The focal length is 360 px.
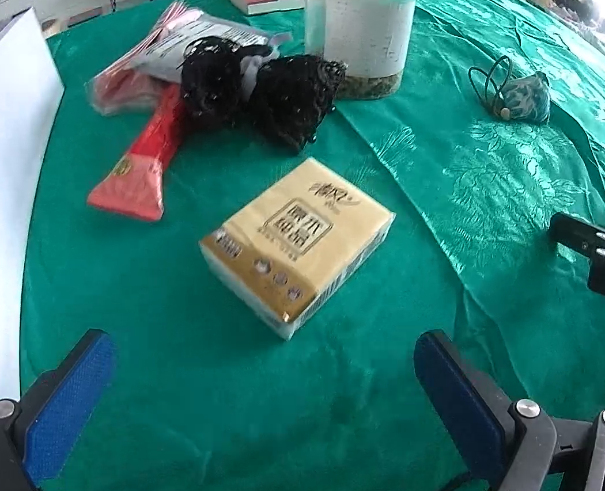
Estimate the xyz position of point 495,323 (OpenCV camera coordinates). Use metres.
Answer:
(0.102, 0.041, 0.164)

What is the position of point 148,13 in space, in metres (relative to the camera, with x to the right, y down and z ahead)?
(-0.209, -0.327, 0.386)

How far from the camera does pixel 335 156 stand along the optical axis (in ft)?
0.744

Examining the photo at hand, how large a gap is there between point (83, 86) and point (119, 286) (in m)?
0.247

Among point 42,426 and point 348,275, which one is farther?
point 348,275

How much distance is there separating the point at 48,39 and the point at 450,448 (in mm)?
657

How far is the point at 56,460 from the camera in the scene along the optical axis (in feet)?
0.194

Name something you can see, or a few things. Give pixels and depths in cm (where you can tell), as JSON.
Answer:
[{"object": "small blue-green fabric pouch", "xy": [526, 99], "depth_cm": 24.7}, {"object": "yellow tissue pack", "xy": [299, 249], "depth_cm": 15.5}, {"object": "clear plastic bag", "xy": [166, 46]}, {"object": "clear jar", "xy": [356, 25]}, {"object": "red packet", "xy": [143, 162], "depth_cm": 18.1}]

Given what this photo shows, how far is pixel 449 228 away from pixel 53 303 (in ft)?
0.753

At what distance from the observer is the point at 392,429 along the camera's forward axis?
137 millimetres

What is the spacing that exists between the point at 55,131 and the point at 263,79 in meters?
0.191

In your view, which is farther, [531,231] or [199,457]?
[531,231]

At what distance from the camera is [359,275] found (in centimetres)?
17.9

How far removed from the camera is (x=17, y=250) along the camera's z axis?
0.542 feet

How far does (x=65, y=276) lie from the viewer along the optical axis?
0.168m

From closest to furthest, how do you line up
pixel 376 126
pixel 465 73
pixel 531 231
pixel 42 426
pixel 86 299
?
pixel 42 426 < pixel 86 299 < pixel 531 231 < pixel 376 126 < pixel 465 73

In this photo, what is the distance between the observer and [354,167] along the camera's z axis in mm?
221

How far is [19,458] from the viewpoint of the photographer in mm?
45
